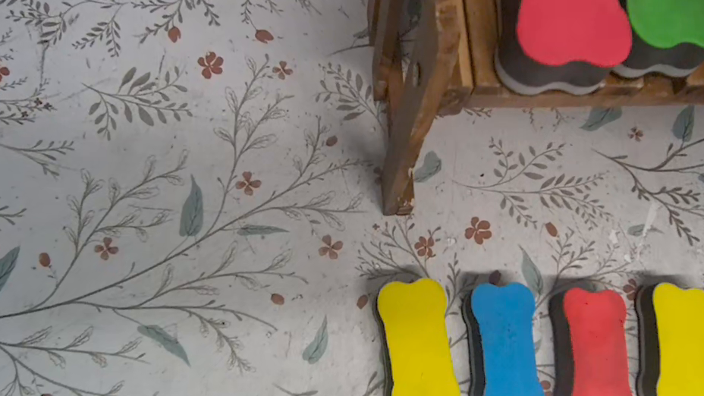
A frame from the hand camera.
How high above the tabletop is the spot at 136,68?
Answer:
0.0 cm.
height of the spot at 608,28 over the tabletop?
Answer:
16.9 cm.
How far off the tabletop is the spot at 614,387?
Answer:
1.8 cm.
